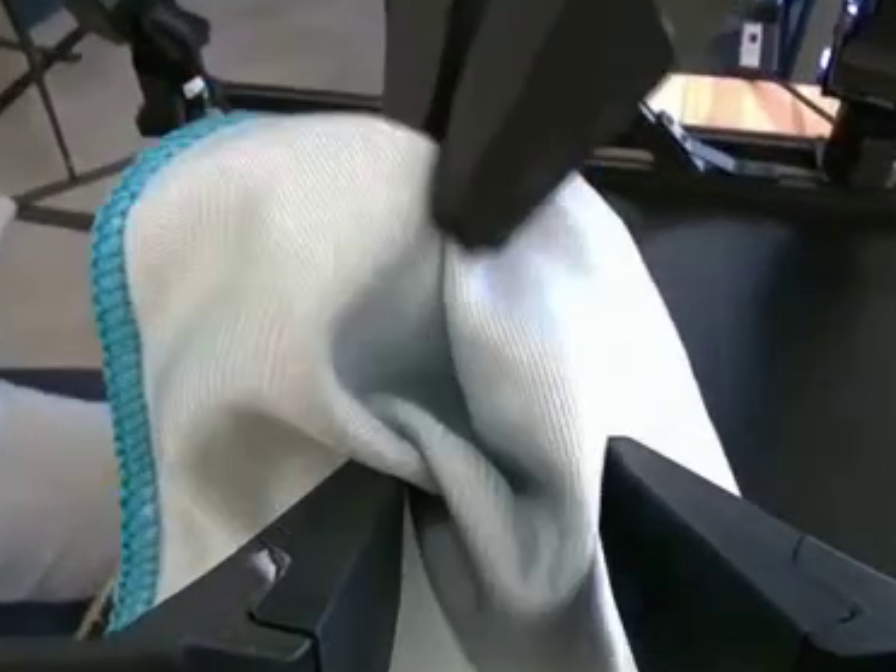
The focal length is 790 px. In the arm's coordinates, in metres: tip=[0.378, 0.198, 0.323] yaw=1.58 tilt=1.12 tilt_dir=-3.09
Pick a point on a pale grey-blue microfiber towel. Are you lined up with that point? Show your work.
Pale grey-blue microfiber towel: at (377, 279)
Spot straight below the gripper: (525, 479)
Gap right in the picture: about -0.017 m
Gap up in the picture: about 0.011 m
Picture right, in the arm's axes = (cos(yaw), sin(yaw)) = (cos(1.58), sin(1.58)) = (-0.009, 1.000)
Picture up, in the arm's axes = (-sin(yaw), cos(yaw)) = (-1.000, -0.009)
Move = gap right * picture right + gap up * picture up = -0.017 * (-0.009, 1.000) + 0.011 * (-1.000, -0.009) = (-0.011, -0.017) m
New position = tip + move = (0.378, 0.198) + (-0.011, -0.017) = (0.367, 0.181) m
Distance to move = sqrt((-0.011)^2 + (-0.017)^2) = 0.02025 m
Lined up (within 0.02 m)? 0.02025 >= 0.02, so no
